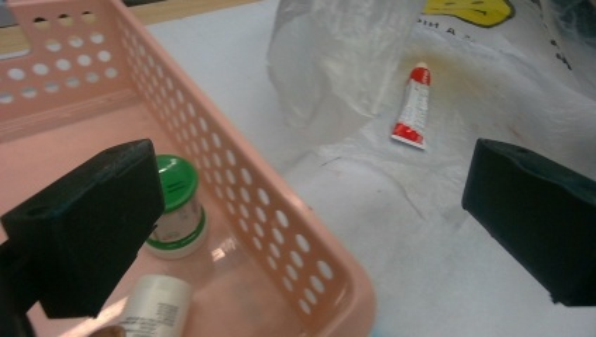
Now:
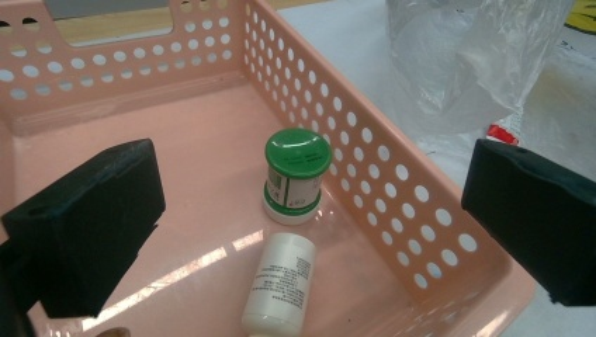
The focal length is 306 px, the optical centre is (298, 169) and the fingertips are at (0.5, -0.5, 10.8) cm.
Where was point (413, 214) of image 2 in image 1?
[282, 239]
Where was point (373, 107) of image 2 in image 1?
[233, 127]
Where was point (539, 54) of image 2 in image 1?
[387, 58]
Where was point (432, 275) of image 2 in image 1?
[310, 301]
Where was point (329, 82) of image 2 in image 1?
[192, 101]
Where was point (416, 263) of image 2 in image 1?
[297, 288]
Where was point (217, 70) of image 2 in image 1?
[103, 90]
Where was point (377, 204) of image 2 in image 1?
[256, 228]
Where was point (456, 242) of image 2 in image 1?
[317, 268]
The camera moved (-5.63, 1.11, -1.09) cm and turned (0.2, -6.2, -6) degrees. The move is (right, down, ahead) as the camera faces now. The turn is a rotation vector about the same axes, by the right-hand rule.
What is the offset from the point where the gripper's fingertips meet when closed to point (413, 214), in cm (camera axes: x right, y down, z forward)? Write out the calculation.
In image 1: (282, 239)
Lens distortion: small
Corrected for the turn = (282, 239) rotated by (-0.2, 6.2, 6) degrees = (308, 240)
Disparity in x = 308 − 413 = -105 px
Pixels from centre = 308 − 298 = 10 px
Depth = (focal length × move right − pixels from centre × move ahead) / disparity = (306 × (-5.63) − 10 × (-1.09)) / (-105) = (-1722.78 − (-10.9)) / (-105) = -1711.88 / (-105) = 16.3 cm
Right of the camera = (x − centre x) × depth / focal length = (413 − 298) × 16.3 / 306 = 6.1 cm
Down from the camera = (y − centre y) × depth / focal length = (214 − 169) × 16.3 / 306 = 2.4 cm
Offset = (right, down, depth) − fingertips = (6.1, 2.4, 16.3) − (0.5, -0.5, 10.8) = (5.6, 2.9, 5.5) cm
Between the fingers? no
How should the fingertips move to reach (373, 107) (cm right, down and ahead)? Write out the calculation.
In image 1: (233, 127)
Lens distortion: small
Corrected for the turn = (233, 127) rotated by (-0.2, 6.2, 6) degrees = (272, 124)
Disparity in x = 272 − 373 = -101 px
Pixels from centre = 272 − 298 = -26 px
Depth = (focal length × move right − pixels from centre × move ahead) / disparity = (306 × (-5.63) − (-26) × (-1.09)) / (-101) = (-1722.78 − 28.34) / (-101) = -1751.12 / (-101) = 17.3 cm
Right of the camera = (x − centre x) × depth / focal length = (373 − 298) × 17.3 / 306 = 4.2 cm
Down from the camera = (y − centre y) × depth / focal length = (107 − 169) × 17.3 / 306 = -3.5 cm
Offset = (right, down, depth) − fingertips = (4.2, -3.5, 17.3) − (0.5, -0.5, 10.8) = (3.7, -3.0, 6.5) cm
Between the fingers? no
